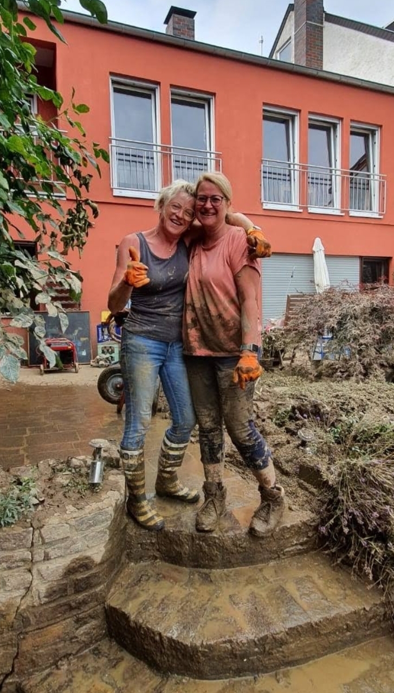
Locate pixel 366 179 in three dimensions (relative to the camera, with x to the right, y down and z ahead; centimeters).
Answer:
(416, -414, 982)

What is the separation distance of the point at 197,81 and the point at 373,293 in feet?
19.6

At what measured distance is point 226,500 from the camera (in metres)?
2.21

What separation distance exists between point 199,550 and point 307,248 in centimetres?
817

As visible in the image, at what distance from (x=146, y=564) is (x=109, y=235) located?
20.9 ft

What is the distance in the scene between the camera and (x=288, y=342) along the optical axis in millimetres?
5083

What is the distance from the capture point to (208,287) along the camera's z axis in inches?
68.4

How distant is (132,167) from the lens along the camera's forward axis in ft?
24.9

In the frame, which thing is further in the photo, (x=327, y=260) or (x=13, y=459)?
(x=327, y=260)

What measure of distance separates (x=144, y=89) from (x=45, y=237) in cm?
390

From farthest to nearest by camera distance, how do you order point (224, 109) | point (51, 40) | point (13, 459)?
point (224, 109), point (51, 40), point (13, 459)

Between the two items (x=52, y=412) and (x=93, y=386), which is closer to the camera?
(x=52, y=412)

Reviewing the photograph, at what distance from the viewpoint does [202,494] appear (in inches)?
89.7

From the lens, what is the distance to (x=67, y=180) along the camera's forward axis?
2.05 m

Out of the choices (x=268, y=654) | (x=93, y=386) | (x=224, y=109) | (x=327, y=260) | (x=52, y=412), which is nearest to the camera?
(x=268, y=654)

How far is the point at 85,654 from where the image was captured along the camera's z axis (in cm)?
168

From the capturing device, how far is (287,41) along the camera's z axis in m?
11.8

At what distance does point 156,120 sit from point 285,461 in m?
7.43

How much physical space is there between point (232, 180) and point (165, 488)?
7607 mm

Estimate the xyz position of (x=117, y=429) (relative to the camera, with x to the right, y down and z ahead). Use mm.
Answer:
(-650, 656, 3281)

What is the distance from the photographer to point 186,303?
182cm

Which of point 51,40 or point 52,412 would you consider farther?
point 51,40

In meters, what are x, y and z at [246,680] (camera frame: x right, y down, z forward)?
(0.18, 1.21, 1.56)
